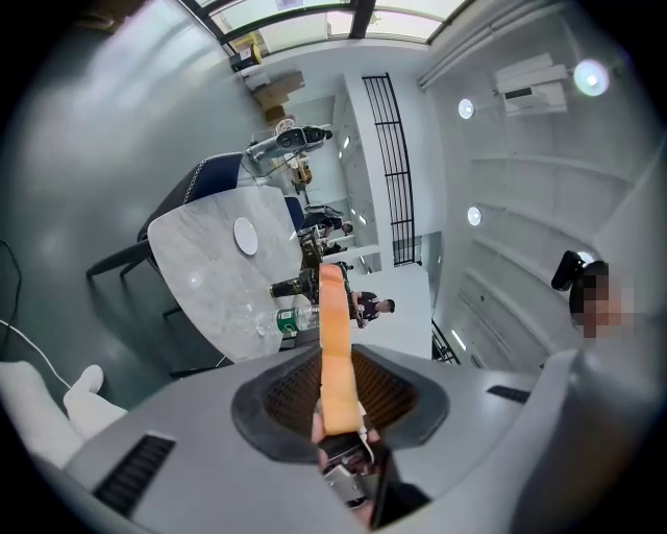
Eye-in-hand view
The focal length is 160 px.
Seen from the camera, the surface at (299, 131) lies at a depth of 1.93 m.
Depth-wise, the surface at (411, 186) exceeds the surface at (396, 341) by 0.65 m.
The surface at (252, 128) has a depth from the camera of 2.12 m.
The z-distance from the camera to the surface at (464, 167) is 3.47 m.
